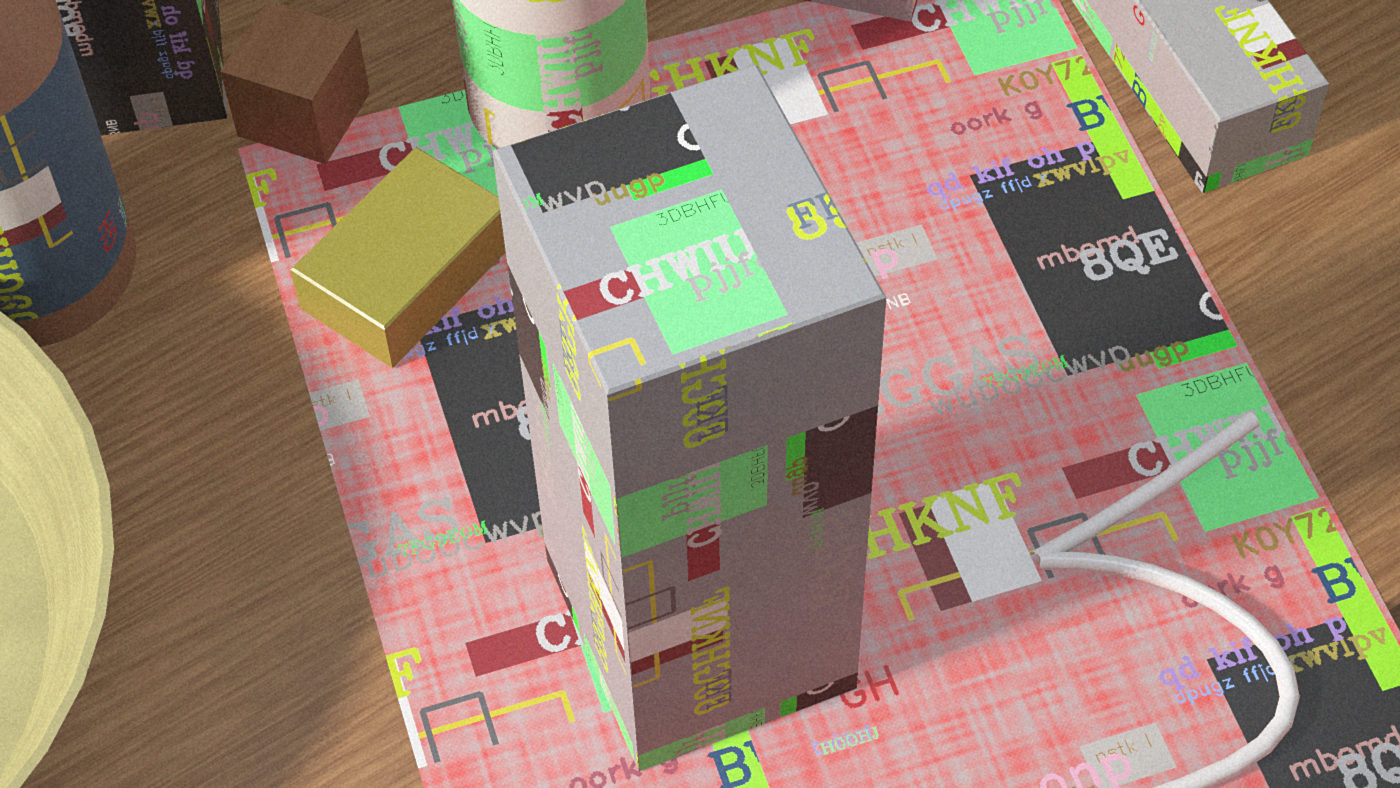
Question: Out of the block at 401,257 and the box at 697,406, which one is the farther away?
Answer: the block

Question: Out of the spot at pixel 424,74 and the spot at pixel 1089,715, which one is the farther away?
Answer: the spot at pixel 424,74

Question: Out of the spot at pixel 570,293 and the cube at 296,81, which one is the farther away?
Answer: the cube at 296,81

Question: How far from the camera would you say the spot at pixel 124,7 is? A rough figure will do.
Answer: 80 cm

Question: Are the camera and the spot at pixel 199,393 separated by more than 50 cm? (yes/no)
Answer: yes

